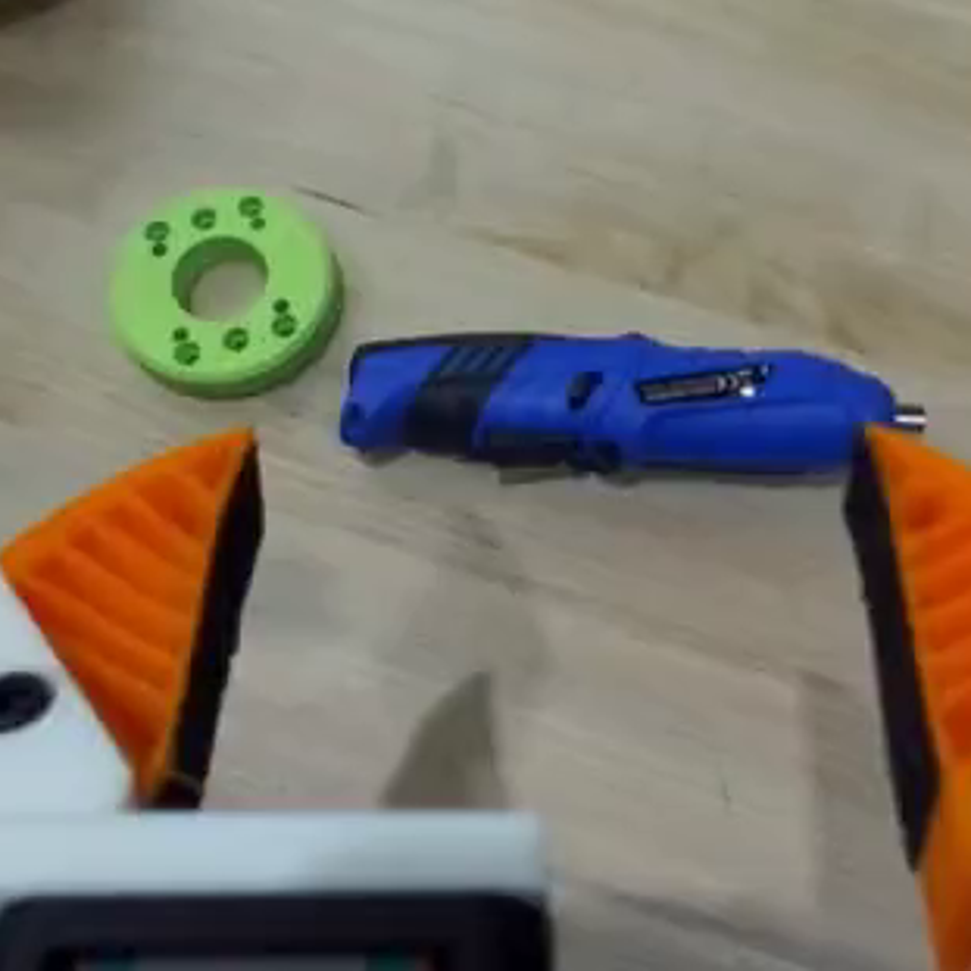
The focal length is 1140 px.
Operator: Exceeds 0.03 m in width: the blue screwdriver?
(1) No (2) Yes
Robot: (2) Yes
Operator: How big is the blue screwdriver along its longest side?
(1) 0.22 m (2) 0.11 m
Robot: (1) 0.22 m
Operator: How far away does the lime-green disc sit from the point where this was shot?
(1) 0.47 m (2) 0.22 m (3) 0.10 m
Robot: (1) 0.47 m
